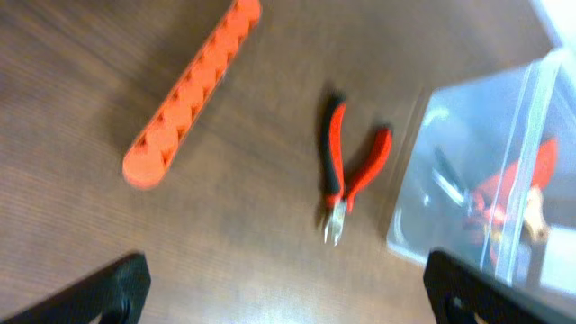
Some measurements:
To set a sponge in the opposite half of the image from the part of the container at pixel x=502, y=206, should the robot put it in the right or left half?
Answer: left
Is the container at pixel x=502, y=206 farther from the right or left edge of the photo?
Answer: left
